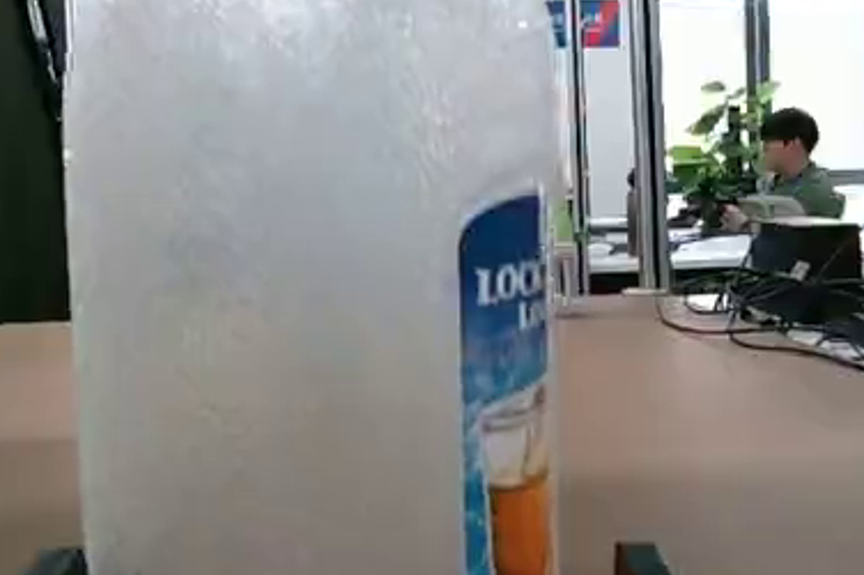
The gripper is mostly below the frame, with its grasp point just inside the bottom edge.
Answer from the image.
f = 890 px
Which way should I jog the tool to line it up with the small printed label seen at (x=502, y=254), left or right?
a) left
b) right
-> b
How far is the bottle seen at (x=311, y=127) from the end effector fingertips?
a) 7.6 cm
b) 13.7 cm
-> a
